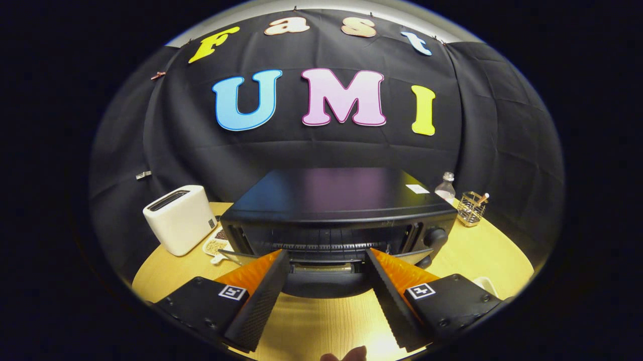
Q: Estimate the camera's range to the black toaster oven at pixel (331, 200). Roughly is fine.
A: ~23 cm.
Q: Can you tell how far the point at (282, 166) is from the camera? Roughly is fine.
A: ~63 cm.
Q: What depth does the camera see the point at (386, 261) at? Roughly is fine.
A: ~11 cm.
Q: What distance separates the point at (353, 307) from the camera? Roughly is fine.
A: ~20 cm.
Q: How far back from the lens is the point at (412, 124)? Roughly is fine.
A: ~62 cm.
